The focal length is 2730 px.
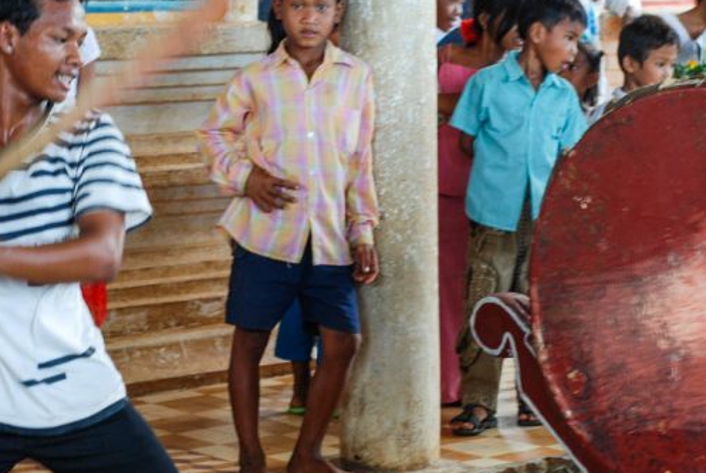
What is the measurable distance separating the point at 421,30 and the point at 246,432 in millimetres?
1436

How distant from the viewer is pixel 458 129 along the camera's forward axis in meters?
10.2

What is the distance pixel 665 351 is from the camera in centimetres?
551

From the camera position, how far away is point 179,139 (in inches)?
483

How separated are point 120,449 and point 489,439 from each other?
4.52 meters

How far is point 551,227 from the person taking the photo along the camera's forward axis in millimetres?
5760

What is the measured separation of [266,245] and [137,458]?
3085 mm

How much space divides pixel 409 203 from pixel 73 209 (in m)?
3.66

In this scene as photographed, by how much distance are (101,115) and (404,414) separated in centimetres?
381

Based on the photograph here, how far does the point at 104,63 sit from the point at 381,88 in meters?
3.01

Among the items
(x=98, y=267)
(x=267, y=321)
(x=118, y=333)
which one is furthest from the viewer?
(x=118, y=333)

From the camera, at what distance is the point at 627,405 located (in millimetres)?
5597

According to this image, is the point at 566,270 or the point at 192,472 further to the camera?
the point at 192,472

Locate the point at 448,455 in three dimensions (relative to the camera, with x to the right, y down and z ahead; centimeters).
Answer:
(32, 75, 932)

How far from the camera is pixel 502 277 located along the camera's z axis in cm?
991

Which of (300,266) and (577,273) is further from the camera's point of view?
(300,266)

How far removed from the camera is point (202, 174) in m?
12.2

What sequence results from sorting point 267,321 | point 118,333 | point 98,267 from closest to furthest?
point 98,267
point 267,321
point 118,333

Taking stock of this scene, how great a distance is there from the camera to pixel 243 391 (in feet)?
27.9

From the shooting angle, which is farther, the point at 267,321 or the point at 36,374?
the point at 267,321

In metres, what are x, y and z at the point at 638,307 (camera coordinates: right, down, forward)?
(0.58, 0.14, 5.57)

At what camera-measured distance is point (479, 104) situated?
9.90 metres

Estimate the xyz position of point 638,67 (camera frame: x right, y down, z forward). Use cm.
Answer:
(109, -64, 1039)
